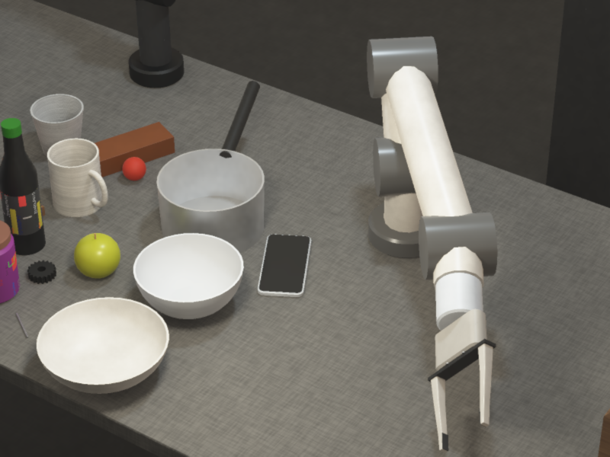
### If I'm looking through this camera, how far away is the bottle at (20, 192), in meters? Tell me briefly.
Looks like 2.60 m.

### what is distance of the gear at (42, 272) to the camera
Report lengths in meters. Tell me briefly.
Roughly 2.62 m.

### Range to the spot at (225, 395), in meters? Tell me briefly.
I'd estimate 2.41 m.

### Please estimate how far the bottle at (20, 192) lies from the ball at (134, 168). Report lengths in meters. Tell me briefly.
Estimated: 0.26 m.

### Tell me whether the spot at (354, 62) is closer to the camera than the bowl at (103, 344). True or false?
False.

